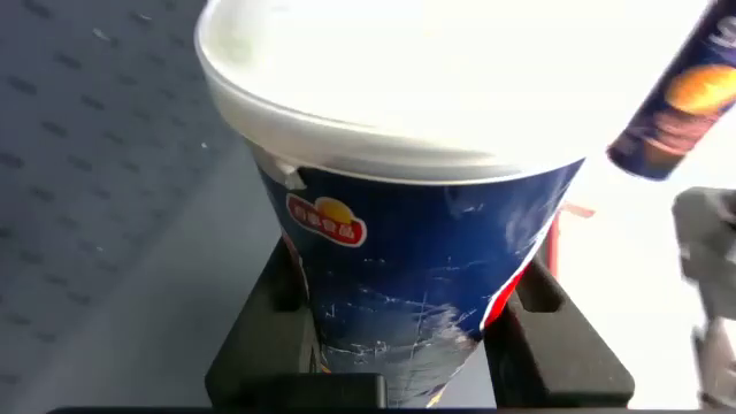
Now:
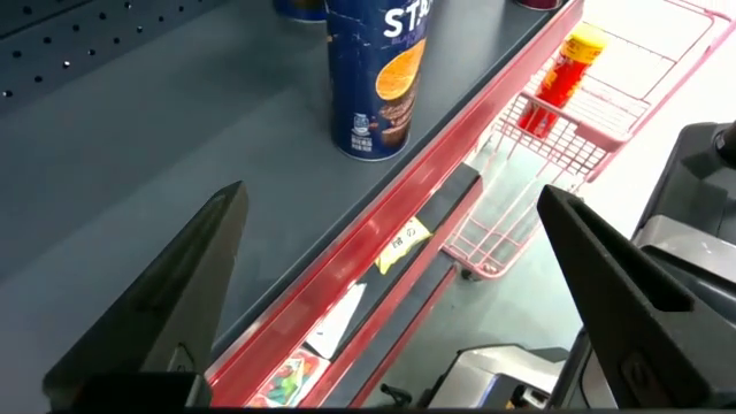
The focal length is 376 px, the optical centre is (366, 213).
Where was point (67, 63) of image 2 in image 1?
out of view
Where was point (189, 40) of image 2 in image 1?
[133, 313]
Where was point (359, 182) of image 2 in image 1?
out of view
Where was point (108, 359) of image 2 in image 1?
on the gripper
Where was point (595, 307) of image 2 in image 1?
on the gripper
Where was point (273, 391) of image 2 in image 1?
out of view
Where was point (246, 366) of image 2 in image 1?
out of view
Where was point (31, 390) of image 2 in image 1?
out of view
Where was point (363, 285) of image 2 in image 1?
out of view
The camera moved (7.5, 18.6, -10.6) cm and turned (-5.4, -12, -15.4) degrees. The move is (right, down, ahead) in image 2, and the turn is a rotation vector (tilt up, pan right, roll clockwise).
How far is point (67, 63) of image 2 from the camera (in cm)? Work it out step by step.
In image 1: out of view, so can't triangulate
Depth by eye ≈ 34.2 cm
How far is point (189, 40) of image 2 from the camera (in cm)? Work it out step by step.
In image 1: (133, 313)
Lens distortion: small
With the camera's turn undone = (133, 313) rotated by (5.4, 12, 15.4) degrees = (221, 220)
Parallax in y = 220 - 40 = 180 px
Pixels from centre = 220 - 213 = 7 px
Depth = (focal length × move down - pixels from centre × move ahead) / parallax = (376 × 18.6 - 7 × (-10.6)) / 180 = (6993.6 - (-74.2)) / 180 = 7067.8 / 180 = 39.3 cm
